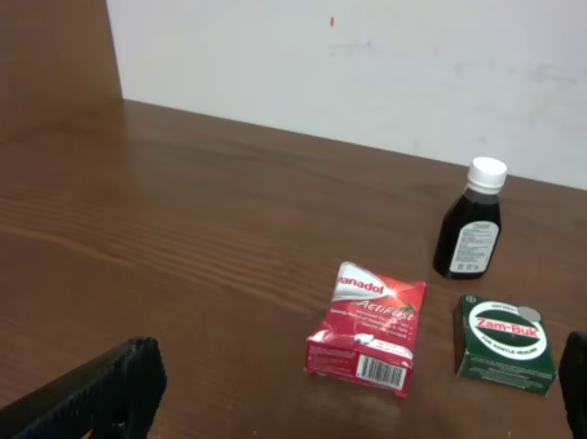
To describe the red Panadol packet at (362, 341) compared to the white cap at (488, 169) in real life, which word is accurate, bigger or smaller?
Answer: bigger
If a flashlight at the white cap at (488, 169) were aimed straight at the red Panadol packet at (362, 341), which way across the photo would its beam point, right or left?
Answer: left
If this photo were flipped left-to-right, would the red Panadol packet at (362, 341) appear to the left or right of the white cap at (488, 169)?
Answer: right
If the red Panadol packet at (362, 341) were set centered on the white cap at (488, 169), would some of the white cap at (488, 169) still show around it when seen from above?
Answer: no
